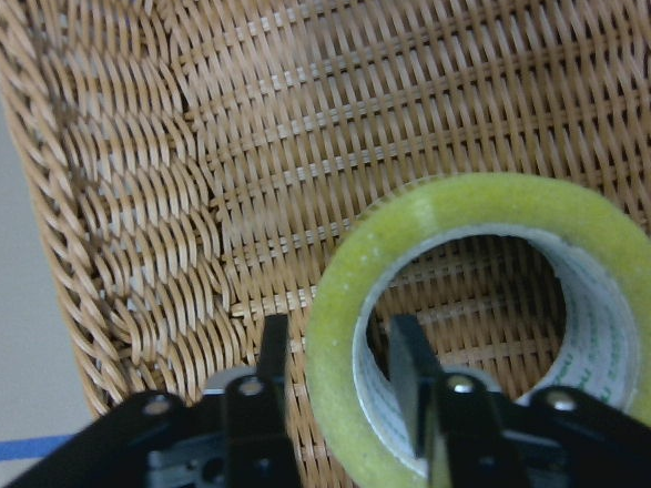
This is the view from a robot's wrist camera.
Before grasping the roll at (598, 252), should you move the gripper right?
Yep
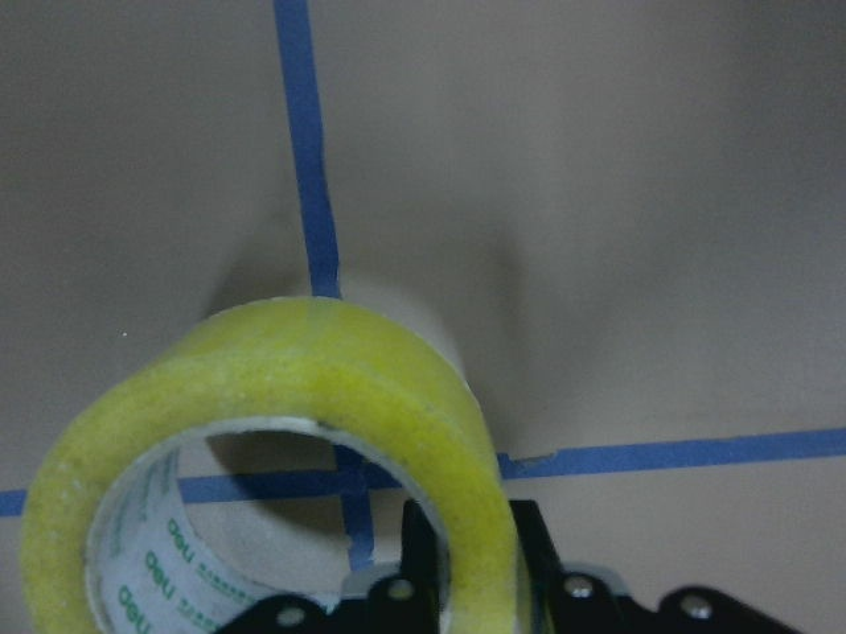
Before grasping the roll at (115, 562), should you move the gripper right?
Nope
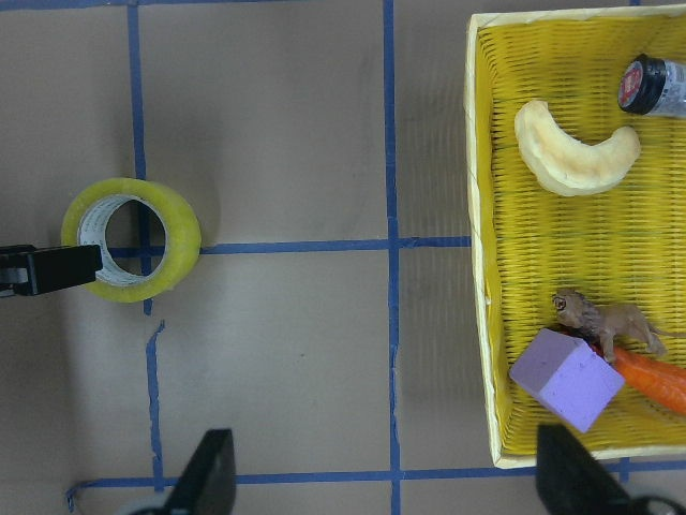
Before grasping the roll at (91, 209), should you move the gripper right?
Nope
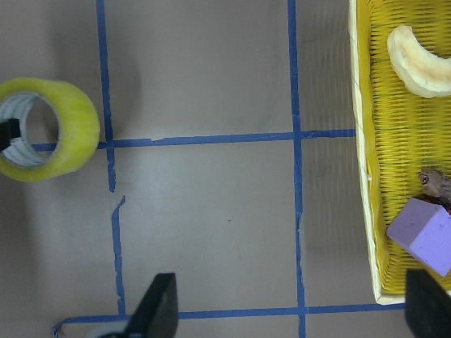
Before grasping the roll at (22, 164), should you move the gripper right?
Nope
